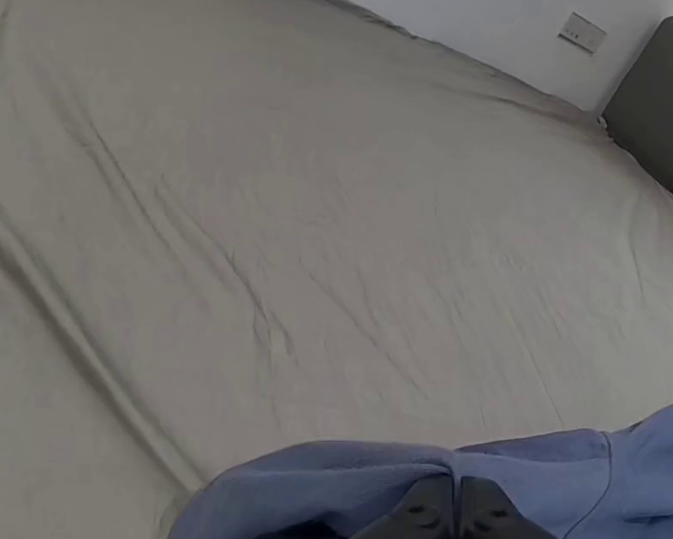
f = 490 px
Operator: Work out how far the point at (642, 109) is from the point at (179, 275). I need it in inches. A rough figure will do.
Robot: 63 in
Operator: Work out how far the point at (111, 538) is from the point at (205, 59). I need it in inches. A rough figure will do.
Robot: 25 in
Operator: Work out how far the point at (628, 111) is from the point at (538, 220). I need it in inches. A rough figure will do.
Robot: 45 in
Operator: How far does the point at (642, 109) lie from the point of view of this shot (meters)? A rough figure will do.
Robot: 1.36 m
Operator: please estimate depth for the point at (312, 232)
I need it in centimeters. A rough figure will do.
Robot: 46 cm
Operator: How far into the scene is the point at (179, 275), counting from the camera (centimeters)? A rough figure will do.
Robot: 37 cm
